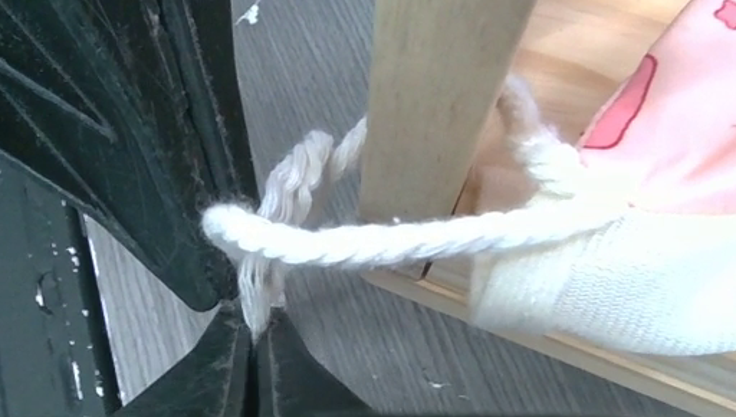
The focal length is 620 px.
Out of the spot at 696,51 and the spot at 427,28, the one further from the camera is the spot at 696,51.
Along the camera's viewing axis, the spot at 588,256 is 9.3 centimeters out.
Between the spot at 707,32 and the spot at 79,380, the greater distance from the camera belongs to the spot at 79,380.
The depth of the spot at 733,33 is 11.3 centimeters.
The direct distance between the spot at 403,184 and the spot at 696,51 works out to 5.1 centimeters.
